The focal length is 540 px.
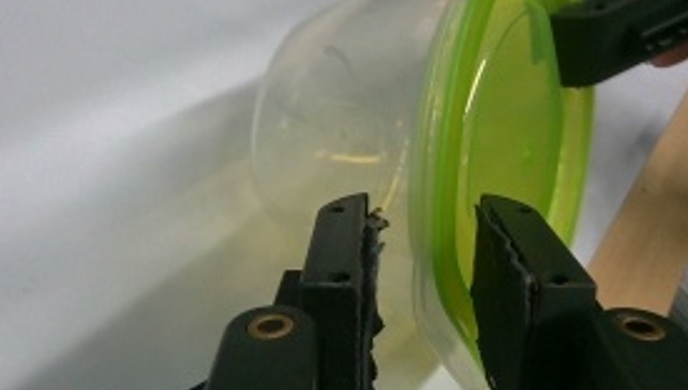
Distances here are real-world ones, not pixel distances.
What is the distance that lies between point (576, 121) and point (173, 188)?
12.2 cm

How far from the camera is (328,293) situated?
0.073 meters

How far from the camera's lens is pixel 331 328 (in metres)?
0.074

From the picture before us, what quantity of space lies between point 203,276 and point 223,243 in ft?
0.039

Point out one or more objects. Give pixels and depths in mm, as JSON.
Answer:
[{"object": "lime-green lid", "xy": [506, 113], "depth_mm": 150}]

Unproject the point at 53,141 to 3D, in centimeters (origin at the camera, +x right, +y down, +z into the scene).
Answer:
(-8.1, -1.5, 15.6)

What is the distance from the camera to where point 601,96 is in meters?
0.290

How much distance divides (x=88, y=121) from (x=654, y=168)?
0.295 metres

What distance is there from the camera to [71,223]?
14.6 cm

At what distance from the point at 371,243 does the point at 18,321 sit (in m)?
0.091

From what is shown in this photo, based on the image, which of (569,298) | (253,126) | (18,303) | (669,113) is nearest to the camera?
(569,298)

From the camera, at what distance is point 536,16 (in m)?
0.135

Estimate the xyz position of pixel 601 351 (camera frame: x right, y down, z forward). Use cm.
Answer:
(3.2, 1.9, 6.4)

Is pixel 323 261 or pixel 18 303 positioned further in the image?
pixel 18 303

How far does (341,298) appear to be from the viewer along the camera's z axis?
7.3cm

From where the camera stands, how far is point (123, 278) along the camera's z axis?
0.144 m

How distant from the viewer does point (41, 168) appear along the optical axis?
15.1cm

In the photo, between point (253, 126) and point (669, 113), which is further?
point (669, 113)
